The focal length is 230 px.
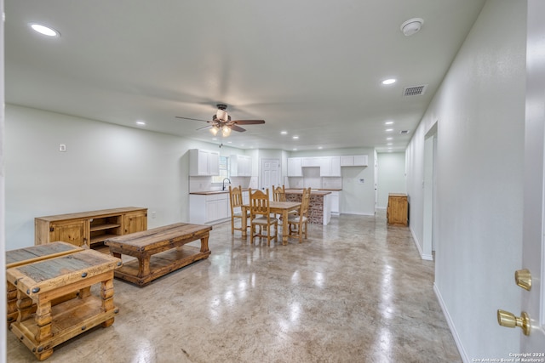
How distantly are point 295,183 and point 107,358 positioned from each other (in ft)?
26.7

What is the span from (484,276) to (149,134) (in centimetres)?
600

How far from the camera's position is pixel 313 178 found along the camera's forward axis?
30.1 feet

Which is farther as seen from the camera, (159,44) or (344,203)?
(344,203)

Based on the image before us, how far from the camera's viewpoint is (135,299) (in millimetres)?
2531

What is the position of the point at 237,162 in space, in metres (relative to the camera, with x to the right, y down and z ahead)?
(-1.22, -0.64, 7.96)

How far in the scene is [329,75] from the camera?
242 centimetres

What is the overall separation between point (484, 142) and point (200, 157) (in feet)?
19.3

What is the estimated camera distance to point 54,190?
151 inches

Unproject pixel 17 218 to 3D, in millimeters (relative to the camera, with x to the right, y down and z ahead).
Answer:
(-3798, 558, 3445)

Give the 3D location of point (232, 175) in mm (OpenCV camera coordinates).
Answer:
(-1400, -206, 8008)

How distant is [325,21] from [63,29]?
6.12 ft

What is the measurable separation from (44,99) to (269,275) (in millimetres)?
3901

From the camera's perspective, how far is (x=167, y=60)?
2.12 meters

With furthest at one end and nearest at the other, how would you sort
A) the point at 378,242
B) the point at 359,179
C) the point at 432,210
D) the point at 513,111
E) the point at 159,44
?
the point at 359,179 → the point at 378,242 → the point at 432,210 → the point at 159,44 → the point at 513,111

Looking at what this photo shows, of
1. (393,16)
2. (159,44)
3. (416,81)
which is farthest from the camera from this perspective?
(416,81)

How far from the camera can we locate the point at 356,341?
189 cm

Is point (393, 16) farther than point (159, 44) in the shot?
No

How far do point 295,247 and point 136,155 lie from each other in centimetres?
397

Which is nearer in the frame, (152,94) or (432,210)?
(152,94)

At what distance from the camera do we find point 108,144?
4.61 metres

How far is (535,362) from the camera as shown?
604 millimetres

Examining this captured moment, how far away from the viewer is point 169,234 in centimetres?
328
